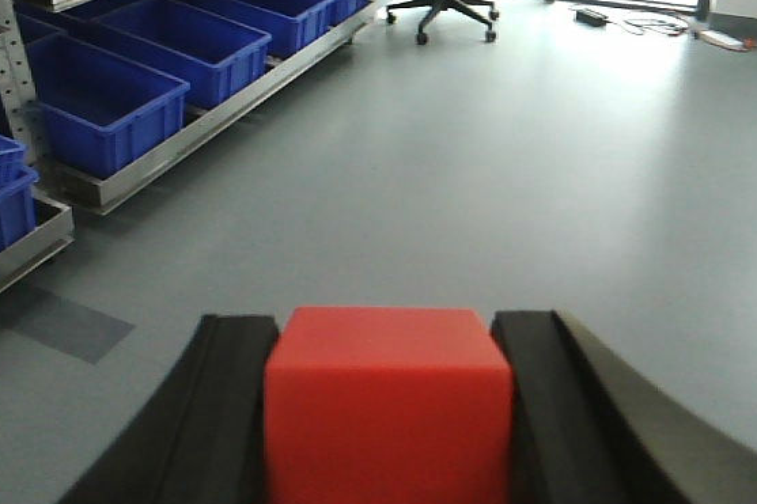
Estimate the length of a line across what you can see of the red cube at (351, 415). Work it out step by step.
True size: about 3.3 cm
Endpoints: (265, 415), (510, 415)
Size in the image = 510 - 265 = 245 px
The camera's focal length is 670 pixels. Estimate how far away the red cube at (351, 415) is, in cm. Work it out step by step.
Distance from the camera = focal length * true size / size in the image = 670 * 3.3 / 245 = 9.0 cm
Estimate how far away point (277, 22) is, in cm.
264.1
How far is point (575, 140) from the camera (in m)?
2.443
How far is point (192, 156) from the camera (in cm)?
235.8
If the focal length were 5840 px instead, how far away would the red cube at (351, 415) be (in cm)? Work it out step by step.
Distance from the camera = focal length * true size / size in the image = 5840 * 3.3 / 245 = 78.7 cm
